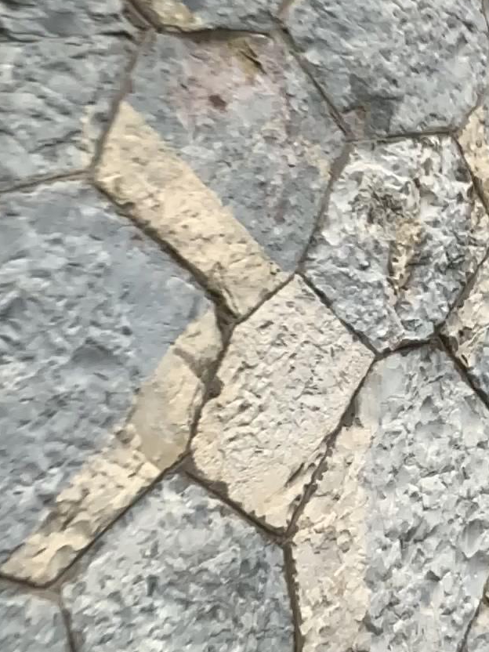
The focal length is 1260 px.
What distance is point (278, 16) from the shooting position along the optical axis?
5.94ft

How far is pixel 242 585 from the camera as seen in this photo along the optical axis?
5.89 feet

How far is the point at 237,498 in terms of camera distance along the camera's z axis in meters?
1.79

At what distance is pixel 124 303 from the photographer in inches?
65.3

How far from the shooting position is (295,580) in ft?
6.12

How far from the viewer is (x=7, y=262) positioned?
1.54 m

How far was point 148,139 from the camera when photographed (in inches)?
65.9

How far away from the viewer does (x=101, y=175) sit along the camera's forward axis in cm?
162
